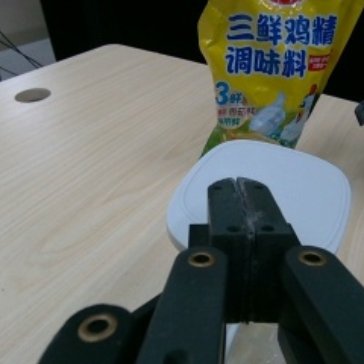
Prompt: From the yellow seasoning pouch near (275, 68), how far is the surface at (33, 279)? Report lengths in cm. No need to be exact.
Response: Roughly 25 centimetres.

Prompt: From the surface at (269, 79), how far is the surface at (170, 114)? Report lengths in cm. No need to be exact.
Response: Roughly 20 centimetres.

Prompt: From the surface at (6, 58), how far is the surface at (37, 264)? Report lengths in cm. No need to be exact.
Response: Roughly 165 centimetres.

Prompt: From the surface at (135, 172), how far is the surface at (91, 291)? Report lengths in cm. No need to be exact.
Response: Roughly 14 centimetres.

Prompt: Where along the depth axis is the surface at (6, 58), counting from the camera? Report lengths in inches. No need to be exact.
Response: Estimated at 63 inches.

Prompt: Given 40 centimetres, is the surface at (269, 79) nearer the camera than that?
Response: Yes.

